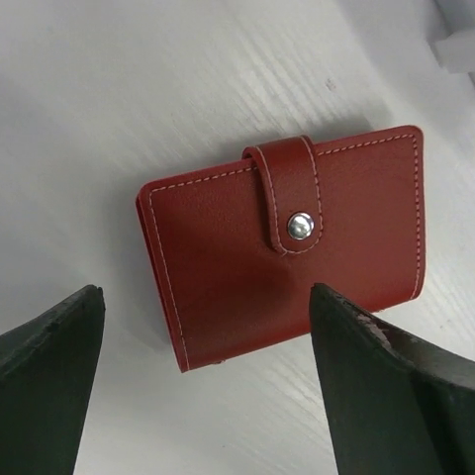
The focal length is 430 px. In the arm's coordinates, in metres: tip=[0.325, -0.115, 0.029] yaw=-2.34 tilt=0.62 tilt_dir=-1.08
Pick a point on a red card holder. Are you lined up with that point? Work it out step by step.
Red card holder: at (283, 220)
Going straight down, the gripper lands at: (204, 290)
Offset right in the picture ≈ 0.027 m
Offset up in the picture ≈ 0.024 m
Picture right, in the arm's axes = (cos(yaw), sin(yaw)) = (cos(-2.34), sin(-2.34)) = (-0.696, -0.718)
Picture up, in the arm's axes = (-sin(yaw), cos(yaw)) = (0.718, -0.696)
Move = offset right * picture right + offset up * picture up = 0.027 * (-0.696, -0.718) + 0.024 * (0.718, -0.696) = (-0.002, -0.036) m
Target = tip + move = (0.325, -0.115) + (-0.002, -0.036) = (0.323, -0.151) m
Length of the move = sqrt((-0.002)^2 + (-0.036)^2) = 0.036 m
Lined up (within 0.02 m)? 0.036 >= 0.02, so no
